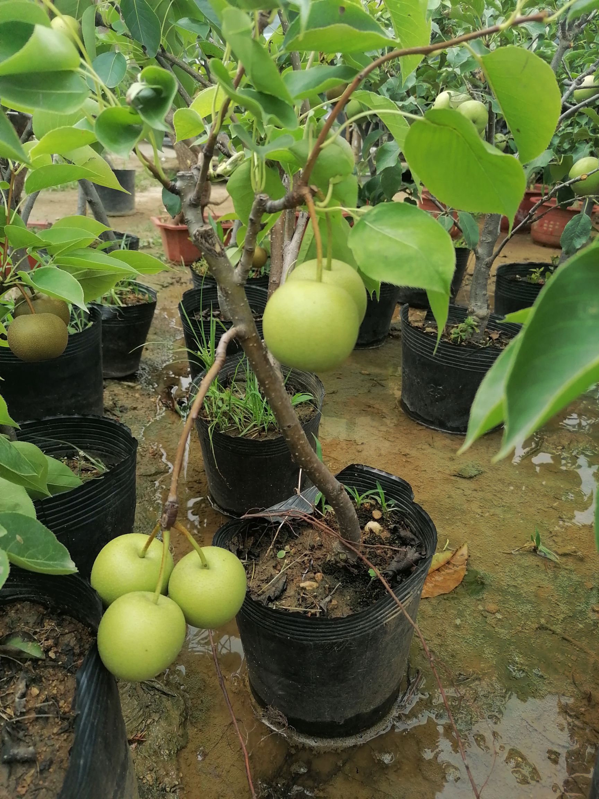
Between the thin branch seen at <392, 57> and pixel <43, 601>, the one closer to the camera is the thin branch seen at <392, 57>.
The tree branch seen at <263, 364> has a depth from the camera of 822 millimetres.
Along the camera's viewing axis, pixel <390, 269> is 687 millimetres out.
The camera is separated from pixel <146, 555> by 790 millimetres.
Looking through the camera, pixel <283, 638> is about 1113 millimetres away.
The tree branch seen at <263, 364> and the thin branch seen at <392, 57> are 339 millimetres apart.
As the crow flies, pixel <146, 555> to pixel <390, 269> is 398 millimetres.
